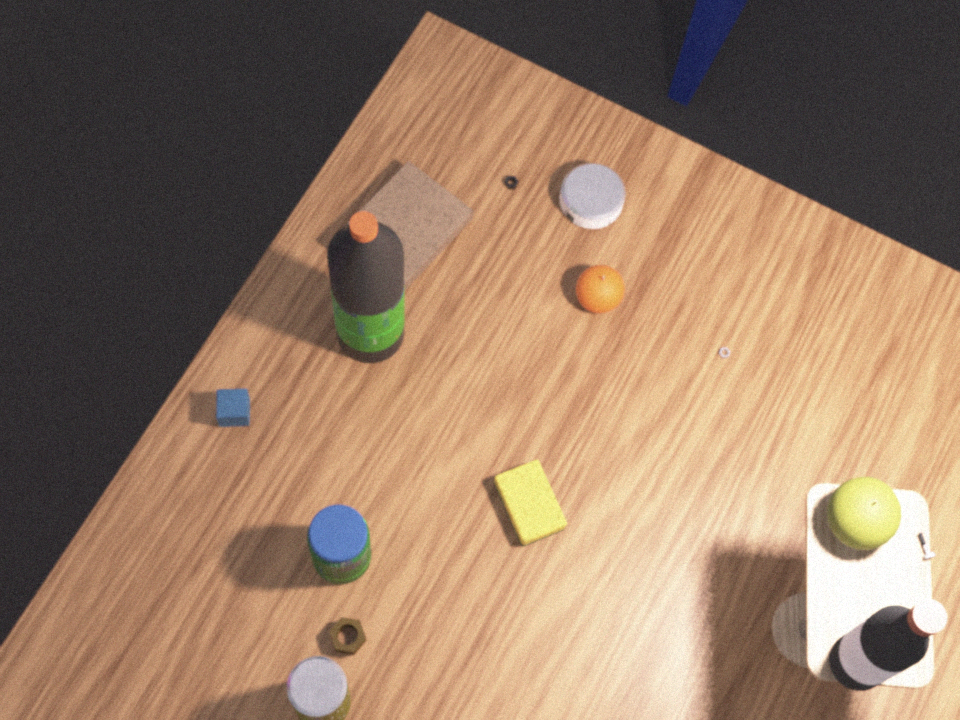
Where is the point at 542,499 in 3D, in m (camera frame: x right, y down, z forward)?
(0.076, 0.170, 1.831)

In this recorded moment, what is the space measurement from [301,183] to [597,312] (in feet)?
4.209

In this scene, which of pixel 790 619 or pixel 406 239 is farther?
pixel 406 239

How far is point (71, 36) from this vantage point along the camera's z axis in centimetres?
317.0

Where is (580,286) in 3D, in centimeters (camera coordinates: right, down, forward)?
(12.9, -9.4, 192.1)

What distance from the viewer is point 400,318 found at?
1841mm

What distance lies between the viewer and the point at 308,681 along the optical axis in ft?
5.403

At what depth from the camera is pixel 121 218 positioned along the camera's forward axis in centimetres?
302.1

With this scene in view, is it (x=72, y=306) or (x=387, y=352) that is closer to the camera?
(x=387, y=352)

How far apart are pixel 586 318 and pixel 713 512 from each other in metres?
0.300

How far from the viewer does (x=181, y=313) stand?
2.951 meters

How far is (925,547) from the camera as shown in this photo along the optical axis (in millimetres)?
1584

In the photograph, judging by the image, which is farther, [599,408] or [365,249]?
[599,408]

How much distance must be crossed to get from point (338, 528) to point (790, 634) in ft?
1.837

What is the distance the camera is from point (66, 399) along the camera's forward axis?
2.877 meters

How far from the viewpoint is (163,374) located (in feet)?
9.526

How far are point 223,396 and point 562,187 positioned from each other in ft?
1.717

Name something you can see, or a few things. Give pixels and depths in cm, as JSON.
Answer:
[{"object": "nut", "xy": [347, 624], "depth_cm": 177.5}, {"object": "bottle", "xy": [885, 644], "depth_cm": 139.2}]
